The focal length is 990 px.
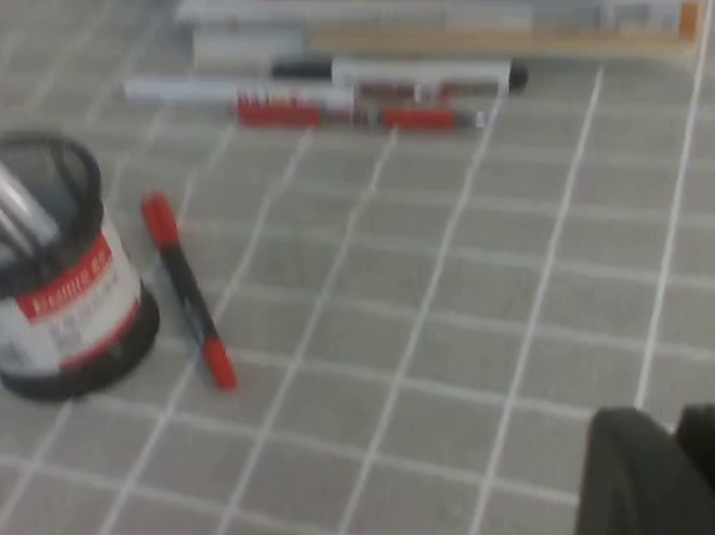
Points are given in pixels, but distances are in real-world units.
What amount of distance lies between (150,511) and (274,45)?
30.1 cm

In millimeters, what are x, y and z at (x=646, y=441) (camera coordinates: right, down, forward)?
(29, 18, 104)

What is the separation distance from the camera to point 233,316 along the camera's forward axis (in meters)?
0.469

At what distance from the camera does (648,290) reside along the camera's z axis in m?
0.439

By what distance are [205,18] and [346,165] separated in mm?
144

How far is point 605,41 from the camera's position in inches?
20.86

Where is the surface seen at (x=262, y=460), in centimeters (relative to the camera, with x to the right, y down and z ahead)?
(-3.9, 8.1, 41.0)

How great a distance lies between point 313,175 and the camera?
20.79 inches

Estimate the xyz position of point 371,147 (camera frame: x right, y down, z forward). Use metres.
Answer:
(0.007, -0.064, 0.536)

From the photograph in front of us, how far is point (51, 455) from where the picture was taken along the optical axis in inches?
16.91

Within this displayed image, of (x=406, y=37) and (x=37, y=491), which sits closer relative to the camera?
(x=37, y=491)

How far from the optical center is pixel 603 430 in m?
0.112

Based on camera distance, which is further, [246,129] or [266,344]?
[246,129]

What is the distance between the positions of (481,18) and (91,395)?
285mm

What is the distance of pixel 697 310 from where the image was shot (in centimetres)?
42.6

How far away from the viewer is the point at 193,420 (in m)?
0.430

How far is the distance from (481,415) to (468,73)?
8.39 inches

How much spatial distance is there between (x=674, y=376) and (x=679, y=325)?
2.7 centimetres

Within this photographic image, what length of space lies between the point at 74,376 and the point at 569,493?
216 millimetres

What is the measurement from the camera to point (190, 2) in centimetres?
59.9
